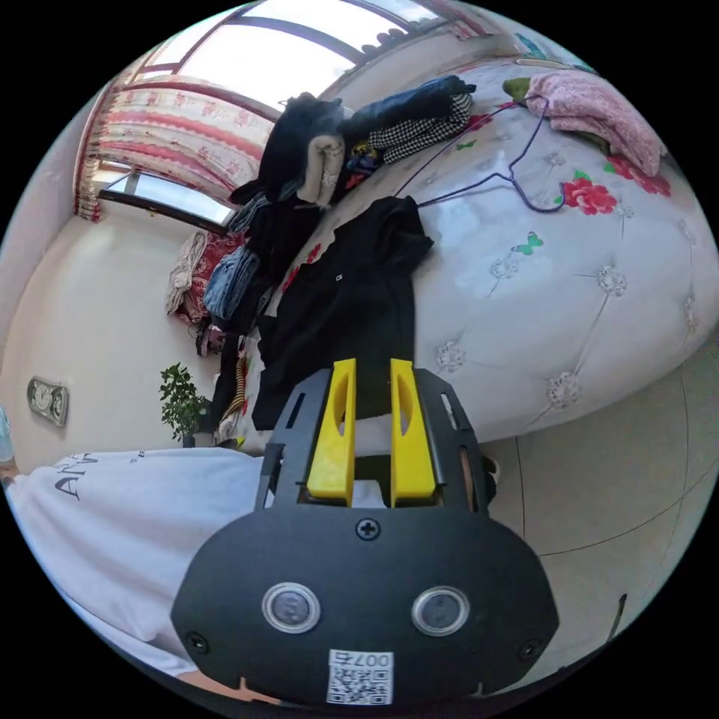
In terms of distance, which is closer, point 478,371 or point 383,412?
point 478,371

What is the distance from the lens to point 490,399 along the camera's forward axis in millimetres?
180

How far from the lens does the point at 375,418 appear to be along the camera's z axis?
28.2 cm

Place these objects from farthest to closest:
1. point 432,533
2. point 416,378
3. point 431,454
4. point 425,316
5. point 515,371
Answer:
point 425,316 → point 515,371 → point 416,378 → point 431,454 → point 432,533

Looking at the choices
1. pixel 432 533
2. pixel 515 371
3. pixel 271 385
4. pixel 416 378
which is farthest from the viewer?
pixel 271 385

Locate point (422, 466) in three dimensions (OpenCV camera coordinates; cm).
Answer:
(2.1, 3.4, 6.5)

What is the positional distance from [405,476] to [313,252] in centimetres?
76.7

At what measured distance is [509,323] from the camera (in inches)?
7.01

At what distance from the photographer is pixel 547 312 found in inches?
5.93

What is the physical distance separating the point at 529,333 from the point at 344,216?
631 mm

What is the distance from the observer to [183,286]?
1094mm

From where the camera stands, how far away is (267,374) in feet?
1.917

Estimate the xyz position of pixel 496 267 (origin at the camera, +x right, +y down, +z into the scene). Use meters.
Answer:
(0.157, -0.115, 0.197)

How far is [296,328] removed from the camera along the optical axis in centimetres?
51.8

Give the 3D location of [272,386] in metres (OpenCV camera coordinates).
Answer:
(-0.234, 0.051, 0.525)

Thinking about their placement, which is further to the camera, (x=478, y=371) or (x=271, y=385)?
(x=271, y=385)

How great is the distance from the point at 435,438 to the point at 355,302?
29.0 centimetres

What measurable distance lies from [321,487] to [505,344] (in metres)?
0.204

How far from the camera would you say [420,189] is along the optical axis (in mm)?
328

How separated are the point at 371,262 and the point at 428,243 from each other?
10.3 centimetres

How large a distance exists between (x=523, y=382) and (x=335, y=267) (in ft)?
1.434

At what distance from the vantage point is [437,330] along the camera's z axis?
0.240 metres
